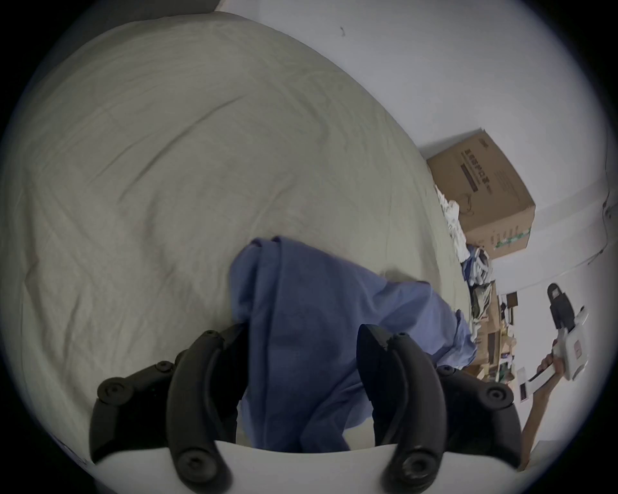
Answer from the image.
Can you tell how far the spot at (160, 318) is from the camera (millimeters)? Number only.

74

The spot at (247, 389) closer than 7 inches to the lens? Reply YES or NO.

YES

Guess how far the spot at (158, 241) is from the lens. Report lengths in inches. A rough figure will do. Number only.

3

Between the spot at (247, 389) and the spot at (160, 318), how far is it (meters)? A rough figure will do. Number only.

0.07

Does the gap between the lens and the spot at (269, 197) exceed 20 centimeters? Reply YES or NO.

NO

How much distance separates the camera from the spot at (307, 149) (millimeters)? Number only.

192

